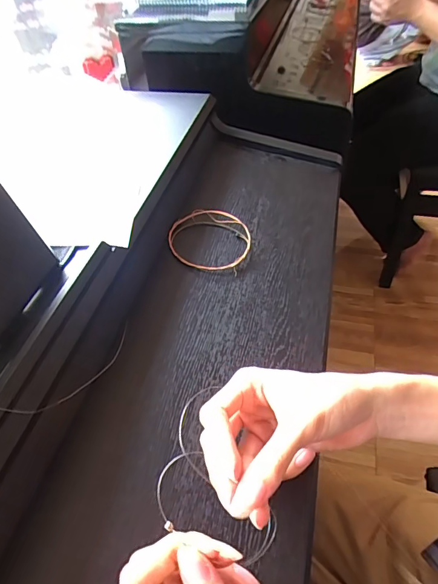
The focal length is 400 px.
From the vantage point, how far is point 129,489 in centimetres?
29.3

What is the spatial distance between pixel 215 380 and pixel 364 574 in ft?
1.029

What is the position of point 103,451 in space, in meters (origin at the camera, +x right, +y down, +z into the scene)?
(-0.089, 0.123, 0.308)

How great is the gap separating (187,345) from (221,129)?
38.9 cm

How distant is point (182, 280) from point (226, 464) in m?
0.233

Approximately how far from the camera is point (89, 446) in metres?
0.309

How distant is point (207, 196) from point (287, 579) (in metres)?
0.415

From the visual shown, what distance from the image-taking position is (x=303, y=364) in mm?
377

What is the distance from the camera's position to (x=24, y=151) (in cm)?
111.3

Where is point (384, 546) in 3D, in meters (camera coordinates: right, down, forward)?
(0.189, 0.291, 0.460)

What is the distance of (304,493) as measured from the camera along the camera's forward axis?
0.997ft

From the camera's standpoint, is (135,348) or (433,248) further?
(433,248)

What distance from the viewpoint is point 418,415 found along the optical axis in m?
0.291

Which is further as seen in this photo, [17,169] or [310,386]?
[17,169]

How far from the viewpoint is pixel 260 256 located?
0.468 metres

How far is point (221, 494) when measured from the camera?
0.233 metres

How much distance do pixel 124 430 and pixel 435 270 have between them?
1424mm

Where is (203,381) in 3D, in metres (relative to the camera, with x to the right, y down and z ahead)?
(-0.014, 0.079, 0.355)

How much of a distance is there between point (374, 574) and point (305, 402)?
0.320 meters

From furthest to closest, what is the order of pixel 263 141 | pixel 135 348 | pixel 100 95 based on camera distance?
pixel 100 95 > pixel 263 141 > pixel 135 348

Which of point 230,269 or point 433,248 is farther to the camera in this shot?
point 433,248

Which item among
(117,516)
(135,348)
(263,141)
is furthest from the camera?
(263,141)

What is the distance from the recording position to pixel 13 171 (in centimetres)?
110.9
